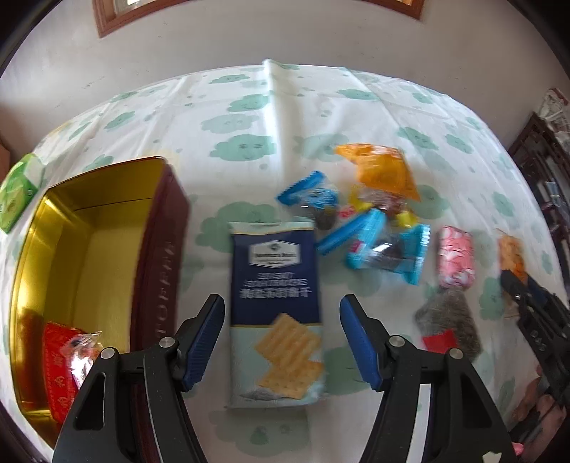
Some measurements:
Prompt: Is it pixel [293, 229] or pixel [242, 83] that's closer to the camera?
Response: Pixel [293, 229]

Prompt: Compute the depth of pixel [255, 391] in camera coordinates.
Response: About 98mm

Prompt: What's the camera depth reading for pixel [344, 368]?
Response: About 118mm

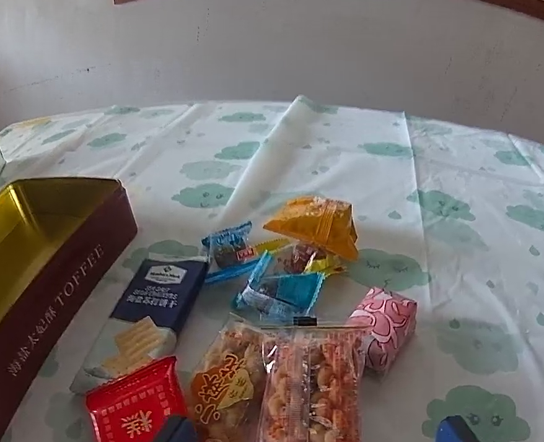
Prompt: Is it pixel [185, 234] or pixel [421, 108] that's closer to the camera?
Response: Pixel [185, 234]

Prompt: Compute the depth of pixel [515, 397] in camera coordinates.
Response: About 176mm

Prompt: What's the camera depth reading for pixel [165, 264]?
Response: About 266mm

